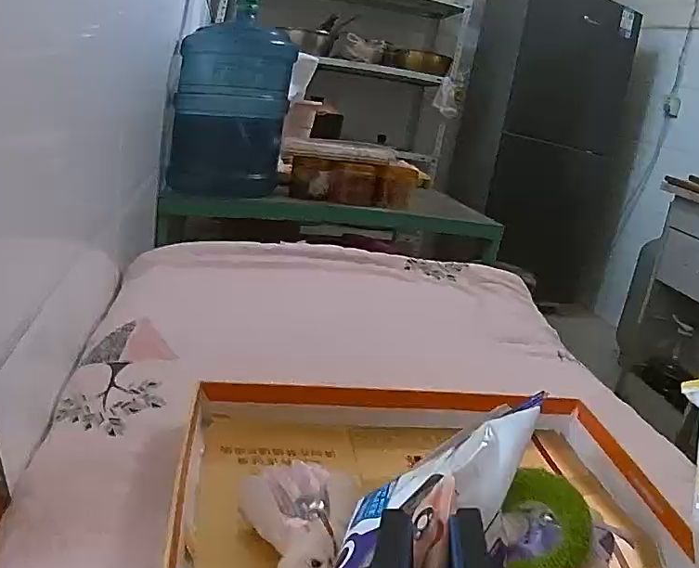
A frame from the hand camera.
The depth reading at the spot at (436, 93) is 2.26 meters.
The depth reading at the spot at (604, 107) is 2.25 meters.
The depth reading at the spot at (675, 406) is 1.46 meters.
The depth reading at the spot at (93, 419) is 0.38 meters.
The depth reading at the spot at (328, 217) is 1.28 meters.
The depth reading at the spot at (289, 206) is 1.26 meters.
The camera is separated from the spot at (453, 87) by 2.25 meters.
